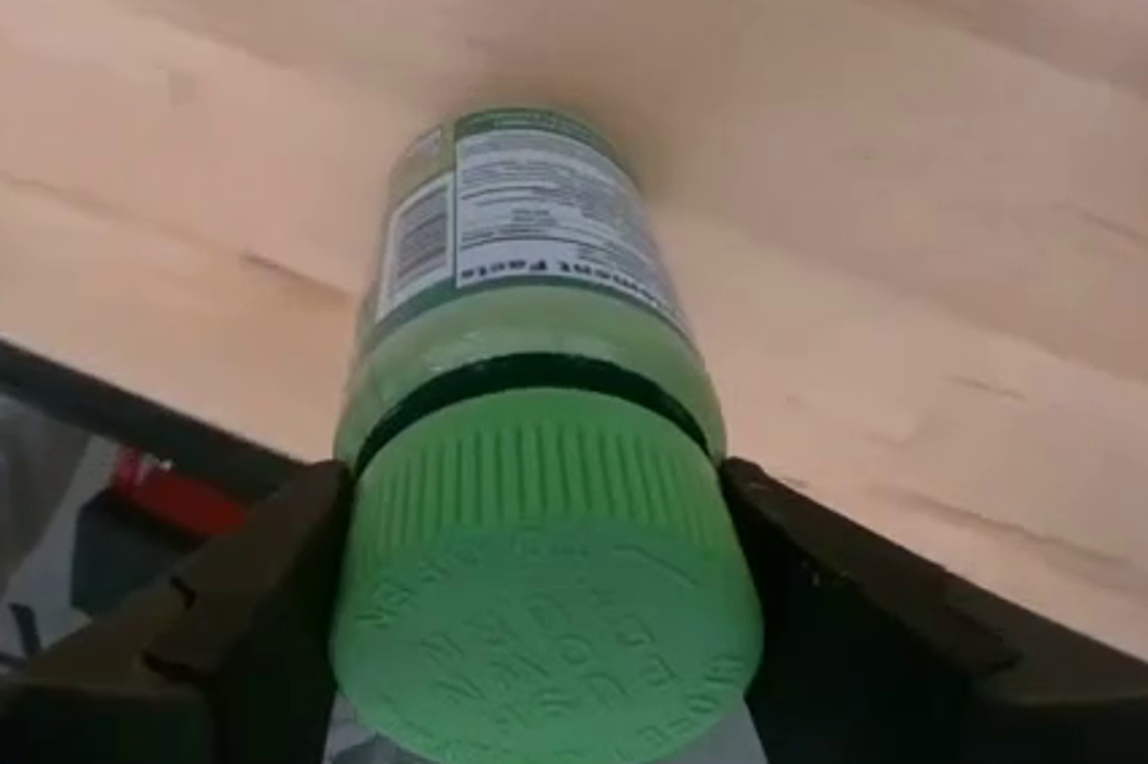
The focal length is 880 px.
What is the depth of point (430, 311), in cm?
10.4
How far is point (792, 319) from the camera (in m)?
0.178
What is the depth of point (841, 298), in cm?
17.3
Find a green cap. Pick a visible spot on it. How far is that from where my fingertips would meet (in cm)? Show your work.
Where the fingertips would meet: pixel (542, 497), depth ≈ 10.9 cm
Green cap: pixel (549, 635), depth ≈ 8.4 cm
Forward = object depth - fingertip depth = 8.4 - 10.9 = -2.5 cm
Right of the fingertips ≈ -0.2 cm
Down from the fingertips ≈ 0.9 cm
Distance = √(forward² + right² + down²) = √((-2.5)² + (-0.2)² + 0.9²) = 2.7 cm
